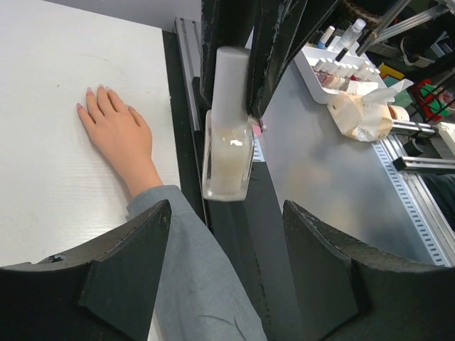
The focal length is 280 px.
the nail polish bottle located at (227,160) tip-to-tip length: 2.7 inches
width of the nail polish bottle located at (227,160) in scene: 0.8 inches
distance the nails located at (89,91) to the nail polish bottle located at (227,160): 16.2 inches
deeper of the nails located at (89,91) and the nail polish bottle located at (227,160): the nails
